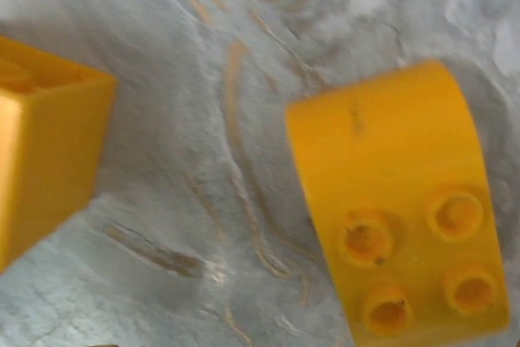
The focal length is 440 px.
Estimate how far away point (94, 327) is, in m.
0.108
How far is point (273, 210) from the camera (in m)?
0.099
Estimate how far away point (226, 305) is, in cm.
10.7
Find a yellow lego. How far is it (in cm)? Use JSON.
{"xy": [388, 155], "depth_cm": 7.6}
